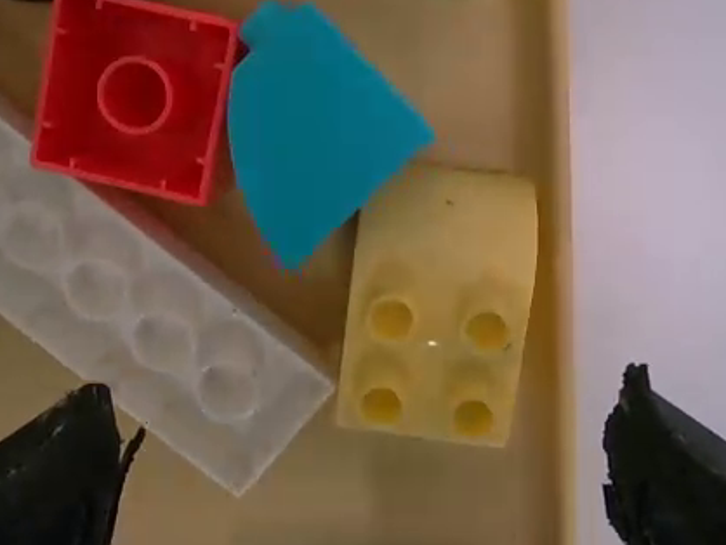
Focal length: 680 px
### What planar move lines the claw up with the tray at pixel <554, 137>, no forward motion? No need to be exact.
right by 4 cm, up by 2 cm

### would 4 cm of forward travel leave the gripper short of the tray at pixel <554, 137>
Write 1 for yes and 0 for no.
1

